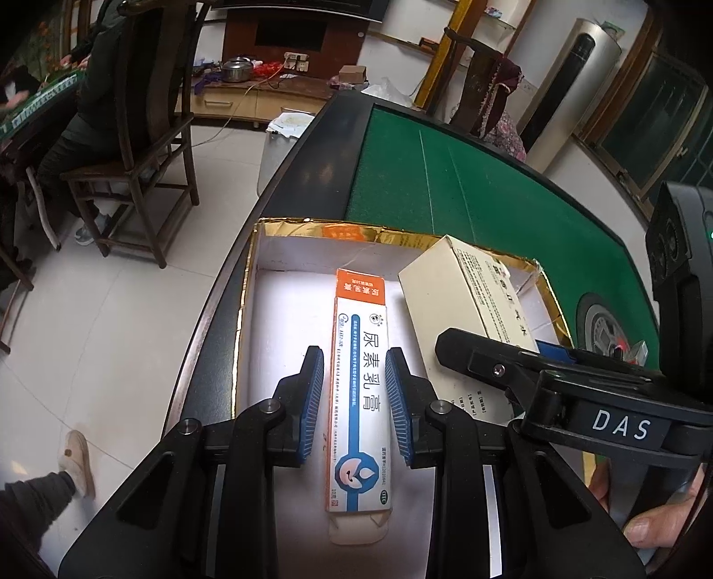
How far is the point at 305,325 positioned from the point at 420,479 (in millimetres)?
114

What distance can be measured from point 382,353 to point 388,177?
0.212 meters

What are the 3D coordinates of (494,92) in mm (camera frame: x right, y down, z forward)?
(616, -864, 849)

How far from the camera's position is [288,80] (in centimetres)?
146.4

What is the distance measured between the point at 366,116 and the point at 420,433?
0.420m

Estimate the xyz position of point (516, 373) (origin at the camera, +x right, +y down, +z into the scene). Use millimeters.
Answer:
(56, 29, 80)

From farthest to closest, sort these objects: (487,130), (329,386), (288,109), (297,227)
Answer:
1. (288,109)
2. (487,130)
3. (297,227)
4. (329,386)

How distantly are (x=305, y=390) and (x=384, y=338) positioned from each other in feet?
0.218

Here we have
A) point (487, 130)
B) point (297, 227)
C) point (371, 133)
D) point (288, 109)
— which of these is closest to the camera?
point (297, 227)

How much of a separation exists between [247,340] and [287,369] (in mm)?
28

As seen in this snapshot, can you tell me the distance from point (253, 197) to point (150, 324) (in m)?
0.792

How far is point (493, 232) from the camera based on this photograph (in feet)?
0.931

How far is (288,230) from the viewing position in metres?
0.147

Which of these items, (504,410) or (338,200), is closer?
(504,410)

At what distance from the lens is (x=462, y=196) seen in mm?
306

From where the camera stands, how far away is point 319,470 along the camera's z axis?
114 millimetres

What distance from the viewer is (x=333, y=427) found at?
0.113 m

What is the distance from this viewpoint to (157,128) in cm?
60.5

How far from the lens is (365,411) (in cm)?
12.1

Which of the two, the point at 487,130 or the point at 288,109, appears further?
the point at 288,109

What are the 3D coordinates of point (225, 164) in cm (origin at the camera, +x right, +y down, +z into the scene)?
(-74.3, -73.5, 135.9)

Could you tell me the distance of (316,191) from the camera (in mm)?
231
